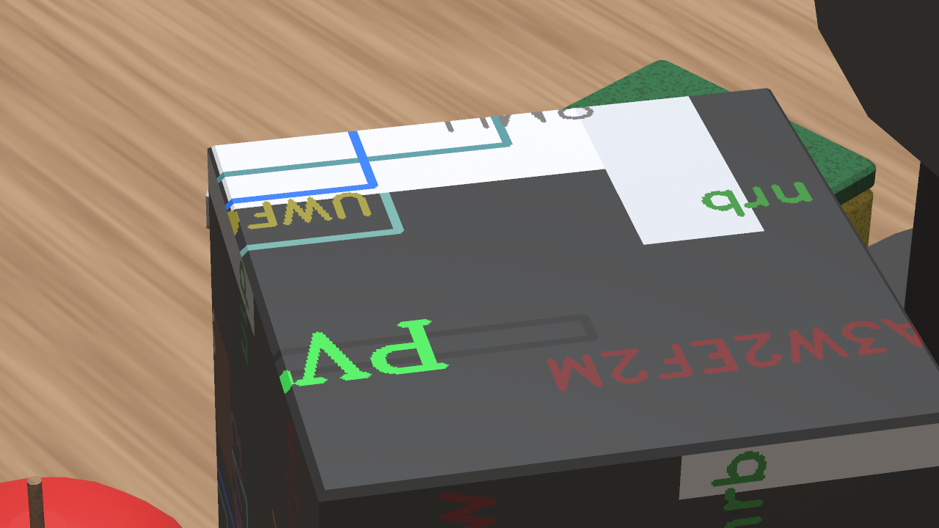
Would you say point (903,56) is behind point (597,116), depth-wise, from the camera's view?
Yes.
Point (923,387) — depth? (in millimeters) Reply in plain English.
Relative to the camera, point (923,387) sits at a depth of 343 mm.
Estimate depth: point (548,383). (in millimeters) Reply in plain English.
The camera depth at point (548,383) is 342 mm.
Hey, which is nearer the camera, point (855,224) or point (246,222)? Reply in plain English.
Of point (855,224) and point (246,222), the camera is closer to point (246,222).
